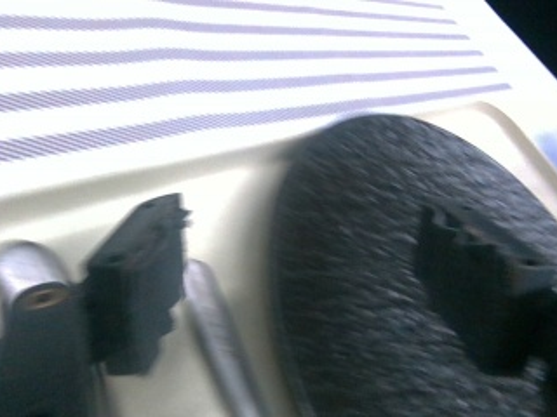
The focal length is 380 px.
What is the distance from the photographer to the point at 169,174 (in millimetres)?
150

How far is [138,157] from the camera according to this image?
15.7 cm

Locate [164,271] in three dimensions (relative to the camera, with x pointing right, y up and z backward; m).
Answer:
(-0.025, -0.014, -0.082)

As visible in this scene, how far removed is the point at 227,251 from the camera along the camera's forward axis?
0.494 feet

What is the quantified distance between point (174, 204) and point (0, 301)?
0.064 metres

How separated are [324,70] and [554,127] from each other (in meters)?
0.278

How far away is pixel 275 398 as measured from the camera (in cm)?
13.2

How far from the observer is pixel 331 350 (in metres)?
0.127

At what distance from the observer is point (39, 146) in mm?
140

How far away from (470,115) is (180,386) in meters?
0.293

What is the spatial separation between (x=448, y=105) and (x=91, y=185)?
0.817 feet

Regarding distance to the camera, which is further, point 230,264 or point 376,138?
point 376,138

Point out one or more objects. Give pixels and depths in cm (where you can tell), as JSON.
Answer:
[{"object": "brown-and-white striped placemat", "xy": [159, 79], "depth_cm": 18.3}, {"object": "cream tray", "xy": [237, 190], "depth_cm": 16.7}, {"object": "dark round plate", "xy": [383, 261]}]

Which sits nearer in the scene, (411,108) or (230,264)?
(230,264)

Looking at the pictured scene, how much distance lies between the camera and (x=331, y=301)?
0.471 feet

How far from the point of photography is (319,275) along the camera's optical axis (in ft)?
0.491

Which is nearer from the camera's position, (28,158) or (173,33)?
(28,158)

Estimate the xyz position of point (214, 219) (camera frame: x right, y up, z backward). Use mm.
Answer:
(-26, -5, -155)
